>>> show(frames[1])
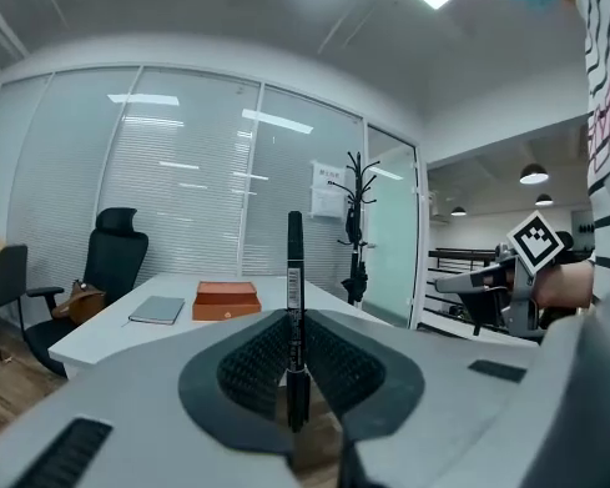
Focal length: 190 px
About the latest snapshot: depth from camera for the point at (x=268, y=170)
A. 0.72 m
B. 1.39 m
B.
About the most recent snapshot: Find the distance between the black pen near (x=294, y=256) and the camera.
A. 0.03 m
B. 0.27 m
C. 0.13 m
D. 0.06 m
C.
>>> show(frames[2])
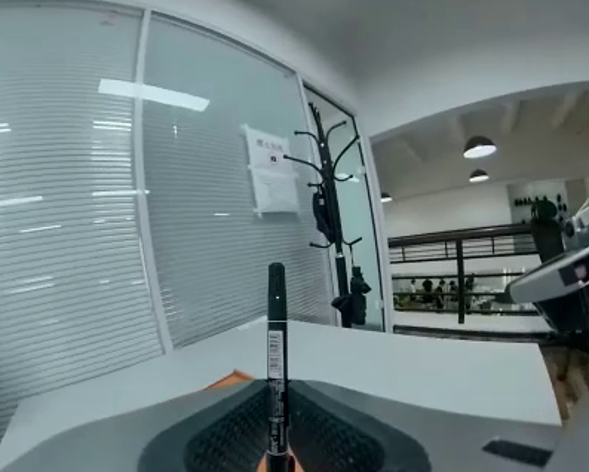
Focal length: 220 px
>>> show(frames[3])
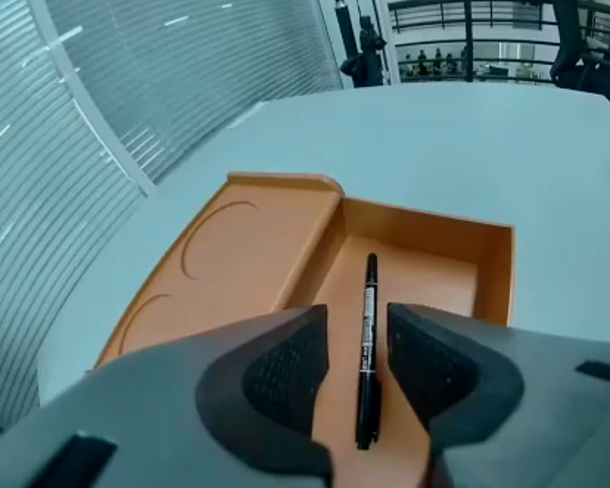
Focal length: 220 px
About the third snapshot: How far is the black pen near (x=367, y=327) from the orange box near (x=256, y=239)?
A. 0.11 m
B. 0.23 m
A.
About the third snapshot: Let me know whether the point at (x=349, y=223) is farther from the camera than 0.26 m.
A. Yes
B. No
B.
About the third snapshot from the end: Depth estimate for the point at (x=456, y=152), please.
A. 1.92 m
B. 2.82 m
A.
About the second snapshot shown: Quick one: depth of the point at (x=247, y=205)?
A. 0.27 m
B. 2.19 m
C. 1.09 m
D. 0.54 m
C.
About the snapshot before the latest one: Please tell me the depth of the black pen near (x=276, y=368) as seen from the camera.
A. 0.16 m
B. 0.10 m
B.
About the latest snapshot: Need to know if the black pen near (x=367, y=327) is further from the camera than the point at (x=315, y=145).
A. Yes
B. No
B.
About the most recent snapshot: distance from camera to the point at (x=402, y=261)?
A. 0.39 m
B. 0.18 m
B.
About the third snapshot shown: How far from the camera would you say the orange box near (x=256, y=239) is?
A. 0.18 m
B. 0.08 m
A.
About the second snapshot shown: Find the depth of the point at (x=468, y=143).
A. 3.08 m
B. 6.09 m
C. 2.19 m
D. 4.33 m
A.
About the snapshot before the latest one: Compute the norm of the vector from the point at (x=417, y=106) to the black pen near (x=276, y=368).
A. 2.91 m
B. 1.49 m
A.
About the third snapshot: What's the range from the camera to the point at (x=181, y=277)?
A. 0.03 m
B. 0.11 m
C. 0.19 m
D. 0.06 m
C.
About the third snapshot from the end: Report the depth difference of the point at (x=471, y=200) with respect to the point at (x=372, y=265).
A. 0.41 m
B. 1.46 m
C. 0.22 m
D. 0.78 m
D.
